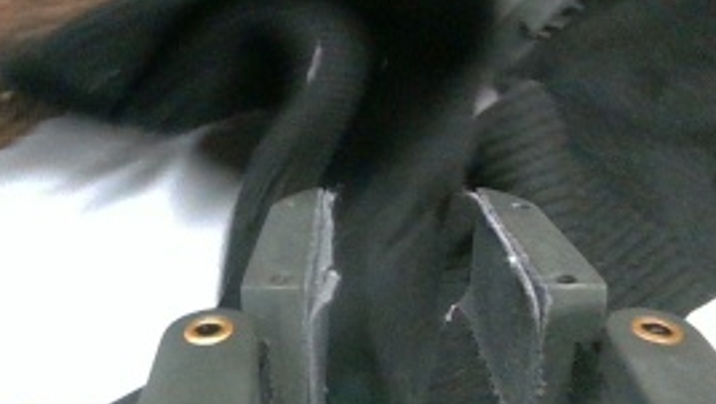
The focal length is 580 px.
Seen from the camera, pixel (348, 236) lies at a depth of 3.8 in.
Seen from the camera, the dark knit at (394, 282) lies at a depth of 3.7 in.
Seen from the camera, pixel (38, 159) lies at a depth of 5.4 in.
